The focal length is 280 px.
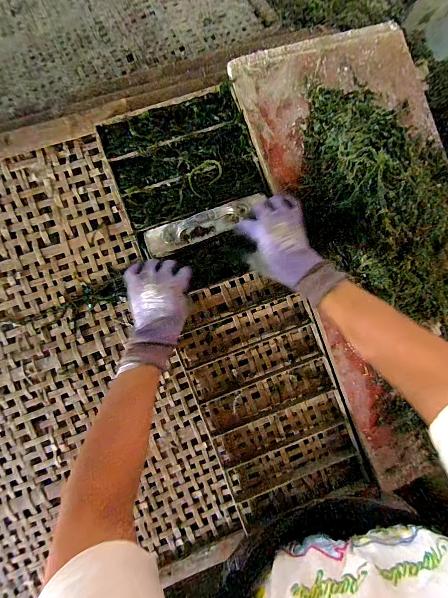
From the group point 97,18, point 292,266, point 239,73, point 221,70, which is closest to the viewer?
point 292,266

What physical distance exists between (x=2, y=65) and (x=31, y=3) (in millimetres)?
187

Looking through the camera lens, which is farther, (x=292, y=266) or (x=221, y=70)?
(x=221, y=70)

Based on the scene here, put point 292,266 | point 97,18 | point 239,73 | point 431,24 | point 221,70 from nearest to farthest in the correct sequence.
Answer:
point 292,266, point 239,73, point 221,70, point 97,18, point 431,24

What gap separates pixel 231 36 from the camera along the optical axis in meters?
0.581

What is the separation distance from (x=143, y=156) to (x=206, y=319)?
0.282 metres

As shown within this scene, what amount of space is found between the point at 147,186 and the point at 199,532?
0.591 m

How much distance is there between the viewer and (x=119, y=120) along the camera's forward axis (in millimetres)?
452

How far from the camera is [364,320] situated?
1.055ft

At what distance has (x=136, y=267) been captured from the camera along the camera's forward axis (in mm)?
393

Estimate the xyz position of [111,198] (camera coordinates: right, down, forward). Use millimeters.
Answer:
(-186, -167, 474)

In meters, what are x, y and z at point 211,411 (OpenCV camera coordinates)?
(-0.020, 0.195, 0.481)

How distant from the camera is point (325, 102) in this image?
454mm

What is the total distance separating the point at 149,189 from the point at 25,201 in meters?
0.207

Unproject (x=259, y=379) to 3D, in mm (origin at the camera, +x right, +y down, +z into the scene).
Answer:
(64, 142, 486)

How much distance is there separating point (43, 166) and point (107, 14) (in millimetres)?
426

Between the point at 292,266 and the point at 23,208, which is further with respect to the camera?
the point at 23,208

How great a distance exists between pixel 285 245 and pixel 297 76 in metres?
0.314

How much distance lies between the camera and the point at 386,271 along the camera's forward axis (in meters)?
0.423

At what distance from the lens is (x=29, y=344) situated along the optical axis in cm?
45.6

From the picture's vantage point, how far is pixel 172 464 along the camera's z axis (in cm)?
47.9

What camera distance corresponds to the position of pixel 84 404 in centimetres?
46.0
